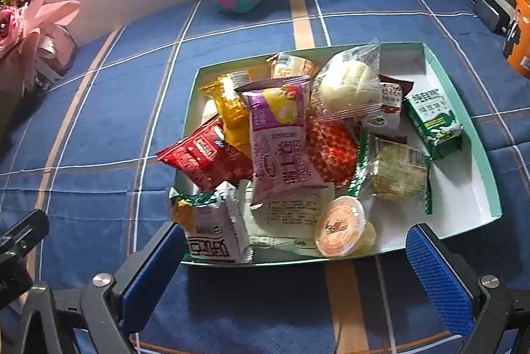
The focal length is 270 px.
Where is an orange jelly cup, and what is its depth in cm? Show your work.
Location: (341, 226)
Endpoints: (333, 258), (352, 196)
Span in the image = sqrt((352 - 333)^2 + (258 - 196)^2) = 65 px
Real span ≈ 4.7 cm
Distance from the camera = focal length * real span / span in the image = 270 * 4.7 / 65 = 19.5 cm
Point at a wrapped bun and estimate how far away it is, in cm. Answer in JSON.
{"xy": [349, 92], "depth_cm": 22.6}
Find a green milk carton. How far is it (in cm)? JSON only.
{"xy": [434, 118], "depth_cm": 23.3}
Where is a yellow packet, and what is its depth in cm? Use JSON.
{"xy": [233, 105], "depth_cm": 23.9}
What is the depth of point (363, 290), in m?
0.19
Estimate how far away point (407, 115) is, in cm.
26.9
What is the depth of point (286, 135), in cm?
20.4
